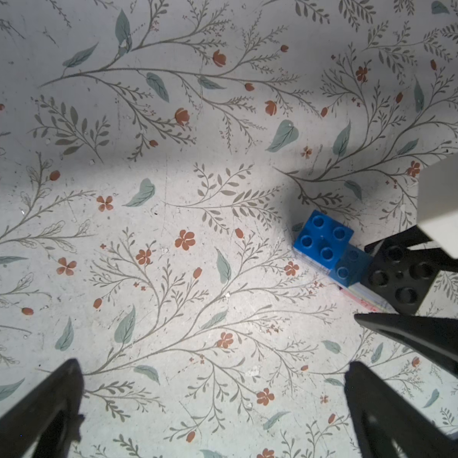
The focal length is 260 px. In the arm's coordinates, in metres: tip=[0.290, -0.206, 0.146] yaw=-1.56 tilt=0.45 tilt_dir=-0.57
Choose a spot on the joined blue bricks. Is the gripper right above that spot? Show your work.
Joined blue bricks: at (323, 239)
Where the gripper would land: (182, 277)
Offset right in the picture ~ 0.095 m
Offset up in the picture ~ 0.035 m
Picture right, in the arm's axes = (cos(yaw), sin(yaw)) = (cos(-1.56), sin(-1.56)) = (0.011, -1.000)
Picture up, in the arm's axes = (-sin(yaw), cos(yaw)) = (1.000, 0.011)
Move = offset right * picture right + offset up * picture up = 0.095 * (0.011, -1.000) + 0.035 * (1.000, 0.011) = (0.036, -0.095) m
Target = tip + move = (0.290, -0.206) + (0.036, -0.095) = (0.326, -0.301) m
Length of the move = sqrt(0.036**2 + (-0.095)**2) = 0.102 m
Lined up (within 0.02 m)? 0.102 >= 0.02, so no
